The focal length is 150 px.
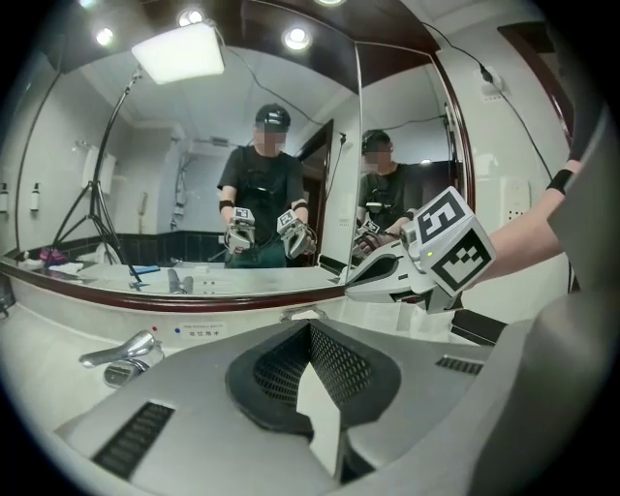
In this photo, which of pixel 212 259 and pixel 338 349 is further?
pixel 212 259

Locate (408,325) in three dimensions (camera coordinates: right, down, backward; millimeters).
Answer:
(294, 232, -350)

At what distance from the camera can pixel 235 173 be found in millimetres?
773

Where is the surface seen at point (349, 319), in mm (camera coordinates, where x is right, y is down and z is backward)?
(123, 220, -404)

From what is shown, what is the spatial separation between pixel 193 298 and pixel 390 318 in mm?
463

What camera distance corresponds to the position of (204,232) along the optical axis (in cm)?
195.9

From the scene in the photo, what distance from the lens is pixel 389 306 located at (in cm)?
34.3

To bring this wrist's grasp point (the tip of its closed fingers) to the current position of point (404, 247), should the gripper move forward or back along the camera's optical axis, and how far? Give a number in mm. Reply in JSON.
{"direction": "forward", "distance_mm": 68}

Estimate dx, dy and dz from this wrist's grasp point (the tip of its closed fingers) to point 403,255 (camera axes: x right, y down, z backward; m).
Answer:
(0.120, -0.041, -0.066)

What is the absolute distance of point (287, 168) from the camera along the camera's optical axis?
86.8 centimetres

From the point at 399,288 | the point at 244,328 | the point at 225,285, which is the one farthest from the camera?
the point at 225,285

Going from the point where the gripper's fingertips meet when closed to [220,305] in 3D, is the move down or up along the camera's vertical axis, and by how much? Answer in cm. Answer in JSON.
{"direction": "down", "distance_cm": 6.6}

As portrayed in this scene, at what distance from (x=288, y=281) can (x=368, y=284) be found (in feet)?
1.969

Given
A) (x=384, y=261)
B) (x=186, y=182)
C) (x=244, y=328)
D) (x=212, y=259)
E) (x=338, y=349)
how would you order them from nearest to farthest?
(x=338, y=349) → (x=384, y=261) → (x=244, y=328) → (x=186, y=182) → (x=212, y=259)

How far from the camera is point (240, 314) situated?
0.277 m

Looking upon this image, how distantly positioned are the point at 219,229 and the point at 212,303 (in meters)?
2.162

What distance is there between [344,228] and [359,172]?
0.491 m

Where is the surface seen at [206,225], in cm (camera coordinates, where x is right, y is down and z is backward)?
(-152.0, -31.3, -193.2)

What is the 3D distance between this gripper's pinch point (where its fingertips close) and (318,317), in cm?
23.6

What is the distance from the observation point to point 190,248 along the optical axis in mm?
1894

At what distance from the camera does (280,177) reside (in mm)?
863

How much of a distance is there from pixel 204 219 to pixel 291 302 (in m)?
2.238

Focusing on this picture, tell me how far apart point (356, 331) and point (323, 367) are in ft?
0.115

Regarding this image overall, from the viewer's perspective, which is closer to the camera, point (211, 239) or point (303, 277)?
point (303, 277)

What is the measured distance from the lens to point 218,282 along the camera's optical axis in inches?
24.70

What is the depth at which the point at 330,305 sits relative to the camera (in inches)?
15.14

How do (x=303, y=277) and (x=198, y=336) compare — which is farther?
(x=303, y=277)
